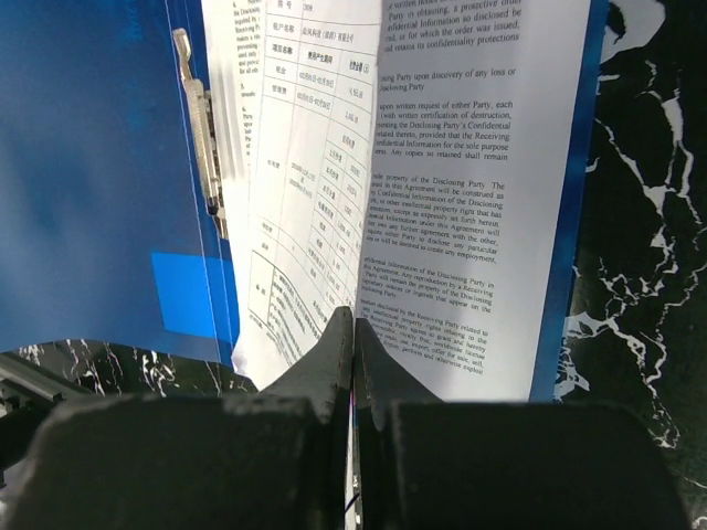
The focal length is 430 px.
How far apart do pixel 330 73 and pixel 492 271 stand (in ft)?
0.407

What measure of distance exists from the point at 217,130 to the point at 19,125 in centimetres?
25.7

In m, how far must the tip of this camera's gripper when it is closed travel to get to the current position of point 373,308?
0.116

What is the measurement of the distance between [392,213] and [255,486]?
0.695 feet

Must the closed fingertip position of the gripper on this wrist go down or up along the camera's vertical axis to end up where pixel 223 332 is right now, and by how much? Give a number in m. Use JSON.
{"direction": "down", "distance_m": 0.031}

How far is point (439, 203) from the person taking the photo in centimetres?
22.6

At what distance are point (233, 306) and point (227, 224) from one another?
6.7cm

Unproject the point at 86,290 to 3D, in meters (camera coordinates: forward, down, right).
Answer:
(0.430, 0.021, -0.272)

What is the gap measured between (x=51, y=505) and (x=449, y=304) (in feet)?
0.735

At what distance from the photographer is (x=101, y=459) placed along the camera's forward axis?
31mm

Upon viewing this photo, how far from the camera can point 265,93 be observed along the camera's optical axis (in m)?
0.231

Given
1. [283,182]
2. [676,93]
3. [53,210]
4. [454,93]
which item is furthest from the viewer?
[53,210]

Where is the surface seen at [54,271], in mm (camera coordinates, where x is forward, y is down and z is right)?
(451, 1, -320)

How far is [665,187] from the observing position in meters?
0.177

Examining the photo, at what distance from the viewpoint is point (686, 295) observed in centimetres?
18.5

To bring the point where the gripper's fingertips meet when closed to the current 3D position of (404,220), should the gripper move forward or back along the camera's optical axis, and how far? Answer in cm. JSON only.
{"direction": "forward", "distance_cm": 8.9}

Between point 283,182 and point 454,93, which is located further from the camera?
point 283,182

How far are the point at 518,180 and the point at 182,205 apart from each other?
9.41 inches

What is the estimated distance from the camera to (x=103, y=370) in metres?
0.470

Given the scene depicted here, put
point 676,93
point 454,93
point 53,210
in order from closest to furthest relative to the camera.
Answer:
point 676,93 → point 454,93 → point 53,210

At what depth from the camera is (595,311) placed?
20.5 centimetres

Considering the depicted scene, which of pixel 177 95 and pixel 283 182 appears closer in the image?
pixel 283 182

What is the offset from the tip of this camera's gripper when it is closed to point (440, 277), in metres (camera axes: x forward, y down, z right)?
(0.090, -0.015, 0.047)

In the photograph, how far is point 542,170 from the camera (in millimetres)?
197

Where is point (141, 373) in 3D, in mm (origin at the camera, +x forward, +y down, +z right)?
(433, 105, -218)

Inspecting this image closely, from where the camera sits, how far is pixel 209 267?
1.083ft
